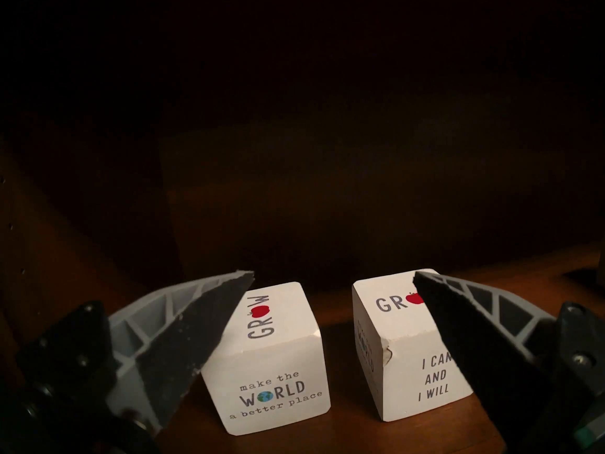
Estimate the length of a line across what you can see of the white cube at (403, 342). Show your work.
True span ~ 10.3 cm
Edges: (379, 277), (428, 409)
Apparent span = sqrt((428 - 379)**2 + (409 - 277)**2) = 141 px
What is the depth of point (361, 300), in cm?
18.5
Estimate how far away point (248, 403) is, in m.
0.148
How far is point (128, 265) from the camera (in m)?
0.248
